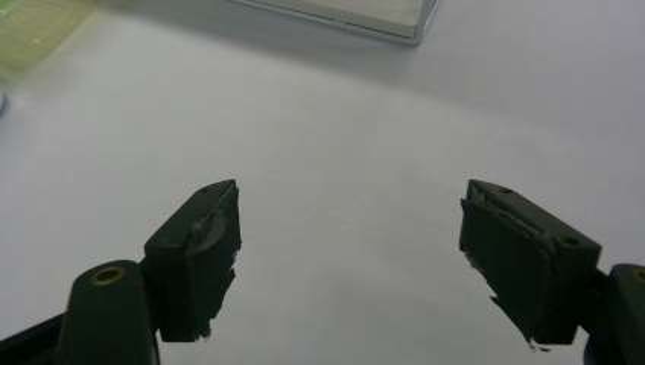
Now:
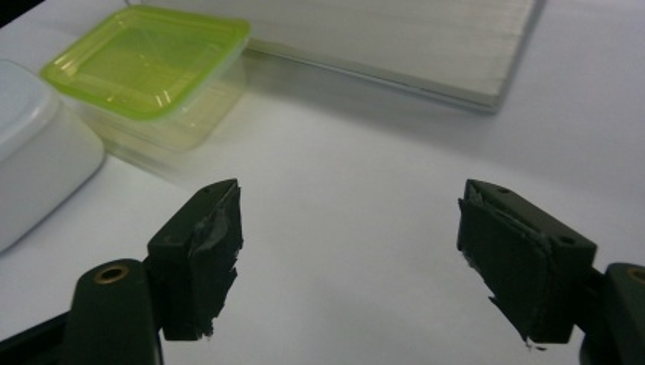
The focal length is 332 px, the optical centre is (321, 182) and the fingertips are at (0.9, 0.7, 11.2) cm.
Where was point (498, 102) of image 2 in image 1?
[417, 33]
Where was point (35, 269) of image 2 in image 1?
out of view
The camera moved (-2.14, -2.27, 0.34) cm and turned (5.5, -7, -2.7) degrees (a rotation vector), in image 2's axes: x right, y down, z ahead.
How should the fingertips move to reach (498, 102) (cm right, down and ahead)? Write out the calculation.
Same point in image 1: (417, 33)
Lens distortion: small
With the camera's turn undone = (417, 33) rotated by (-5.5, 7, 2.7) degrees = (465, 70)
Parallax in x = 465 - 498 = -33 px
Pixels from centre = 465 - 321 = 144 px
Depth = (focal length * move right - pixels from centre * move ahead) / parallax = (332 * (-2.14) - 144 * 0.34) / (-33) = (-710.48 - 48.96) / (-33) = -759.44 / (-33) = 23.0 cm
Right of the camera = (x - centre x) * depth / focal length = (498 - 321) * 23.0 / 332 = 12.3 cm
Down from the camera = (y - centre y) * depth / focal length = (102 - 182) * 23.0 / 332 = -5.5 cm
From the fingertips = (right, down, depth) - fingertips = (12.3, -5.5, 23.0) - (0.9, 0.7, 11.2) = (11.4, -6.2, 11.8) cm
Between the fingers? no
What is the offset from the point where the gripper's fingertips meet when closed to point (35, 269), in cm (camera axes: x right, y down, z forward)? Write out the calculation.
Same point in image 1: out of view, so can't triangulate
Depth by eye: about 22.0 cm
Right of the camera: about -19.2 cm
Down from the camera: about 5.9 cm
From the fingertips = (right, down, depth) - fingertips = (-19.2, 5.9, 22.0) - (0.9, 0.7, 11.2) = (-20.1, 5.2, 10.8) cm
Between the fingers? no
